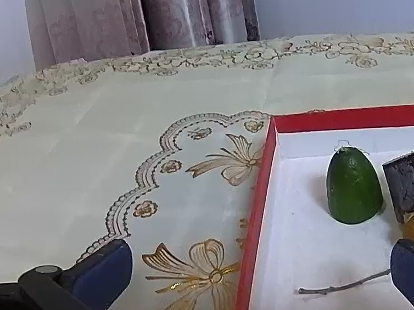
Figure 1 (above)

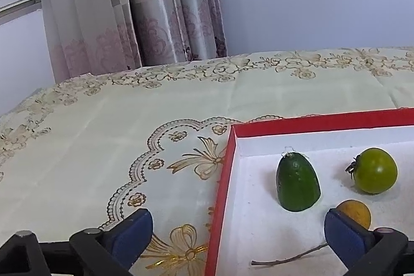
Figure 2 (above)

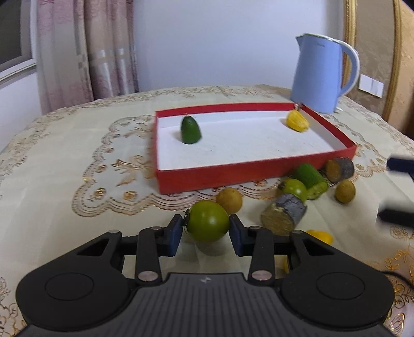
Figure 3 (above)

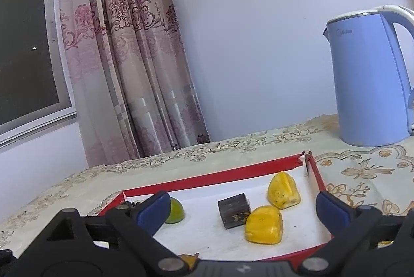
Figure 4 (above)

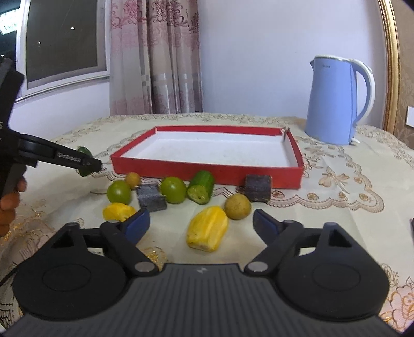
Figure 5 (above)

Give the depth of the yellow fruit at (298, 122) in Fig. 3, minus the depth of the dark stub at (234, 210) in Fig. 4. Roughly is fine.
3 inches
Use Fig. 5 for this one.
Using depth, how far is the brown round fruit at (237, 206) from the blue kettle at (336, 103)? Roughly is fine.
about 16 inches
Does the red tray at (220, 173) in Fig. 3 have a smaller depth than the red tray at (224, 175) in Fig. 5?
yes
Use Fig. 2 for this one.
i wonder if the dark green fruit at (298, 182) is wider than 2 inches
no
